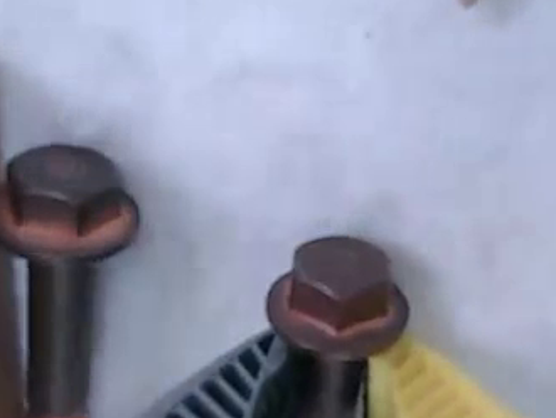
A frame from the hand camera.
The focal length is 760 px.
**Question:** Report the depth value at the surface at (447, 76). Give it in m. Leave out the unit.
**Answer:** 0.128

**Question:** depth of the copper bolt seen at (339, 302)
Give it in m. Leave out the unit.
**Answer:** 0.111

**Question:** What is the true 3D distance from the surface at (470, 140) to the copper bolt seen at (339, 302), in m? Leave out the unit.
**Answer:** 0.042

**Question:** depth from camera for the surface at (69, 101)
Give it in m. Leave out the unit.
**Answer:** 0.131

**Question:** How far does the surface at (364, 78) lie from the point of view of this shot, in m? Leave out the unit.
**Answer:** 0.128

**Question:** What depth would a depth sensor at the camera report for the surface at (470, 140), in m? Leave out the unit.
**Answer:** 0.133

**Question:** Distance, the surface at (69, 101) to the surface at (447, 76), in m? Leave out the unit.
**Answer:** 0.064

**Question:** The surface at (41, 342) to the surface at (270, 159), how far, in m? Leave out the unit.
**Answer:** 0.056

